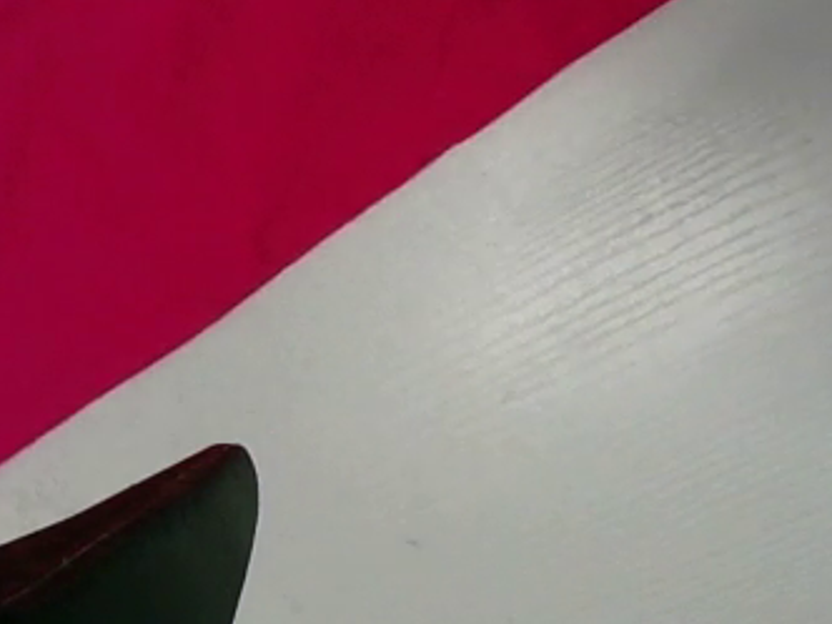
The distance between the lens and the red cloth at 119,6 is 23.5 cm.
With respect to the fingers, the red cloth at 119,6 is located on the left.
